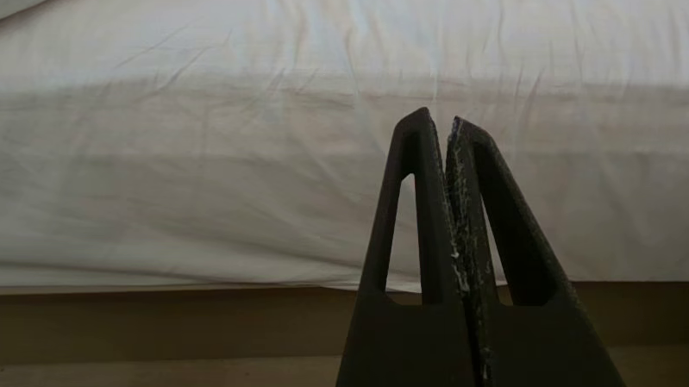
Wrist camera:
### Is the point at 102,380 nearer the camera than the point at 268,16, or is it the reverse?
Comparing how far the point at 102,380 and the point at 268,16 are from the camera, the nearer is the point at 268,16.

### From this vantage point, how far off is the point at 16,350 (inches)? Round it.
The point at 16,350 lies at roughly 30 inches from the camera.

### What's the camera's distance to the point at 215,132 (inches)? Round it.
The picture puts the point at 215,132 at a depth of 18 inches.

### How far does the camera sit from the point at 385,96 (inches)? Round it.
The distance from the camera to the point at 385,96 is 16 inches.

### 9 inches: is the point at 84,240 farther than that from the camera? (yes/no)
yes

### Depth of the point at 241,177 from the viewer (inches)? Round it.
The point at 241,177 appears at a camera distance of 18 inches.

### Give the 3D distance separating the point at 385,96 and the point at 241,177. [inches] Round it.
From the point at 385,96 to the point at 241,177 it is 5 inches.

